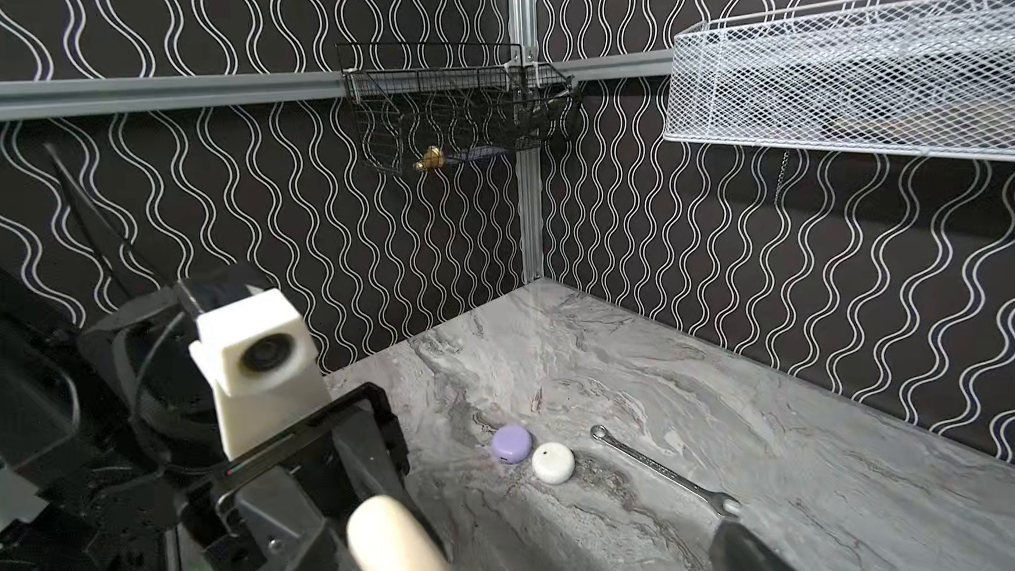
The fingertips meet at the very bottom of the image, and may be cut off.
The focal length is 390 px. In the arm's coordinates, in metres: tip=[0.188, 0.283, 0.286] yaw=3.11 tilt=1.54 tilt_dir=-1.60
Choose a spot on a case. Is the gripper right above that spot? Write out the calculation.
Case: pixel (403, 569)
Where the gripper would land: below the image
Offset right in the image ≈ -0.043 m
Offset up in the image ≈ 0.023 m
Image right, in the arm's axes = (cos(yaw), sin(yaw)) = (cos(3.11), sin(3.11)) = (-1.000, 0.032)
Image up, in the arm's axes = (-sin(yaw), cos(yaw)) = (-0.032, -1.000)
Move = offset right * image right + offset up * image up = -0.043 * (-1.000, 0.032) + 0.023 * (-0.032, -1.000) = (0.042, -0.024) m
Target = tip + move = (0.188, 0.283) + (0.042, -0.024) = (0.230, 0.259) m
Distance to move = sqrt(0.042^2 + (-0.024)^2) = 0.048 m
Lined up (within 0.02 m)? 0.048 >= 0.02, so no
